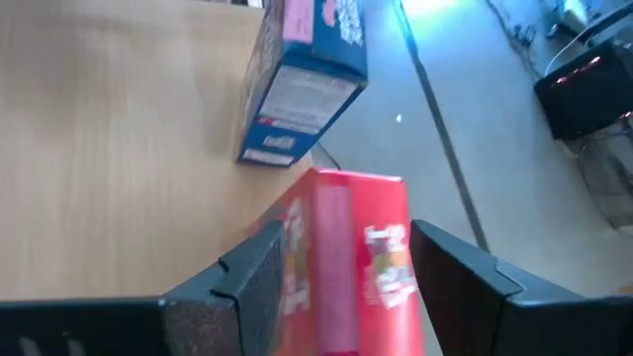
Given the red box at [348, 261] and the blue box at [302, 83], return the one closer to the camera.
The red box

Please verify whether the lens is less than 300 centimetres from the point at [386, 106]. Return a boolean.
True

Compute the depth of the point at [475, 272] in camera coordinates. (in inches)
About 2.7 inches

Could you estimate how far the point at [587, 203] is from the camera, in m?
About 2.289 metres

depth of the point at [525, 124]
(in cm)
About 231.0 centimetres

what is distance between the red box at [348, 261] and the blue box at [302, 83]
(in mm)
About 92 millimetres

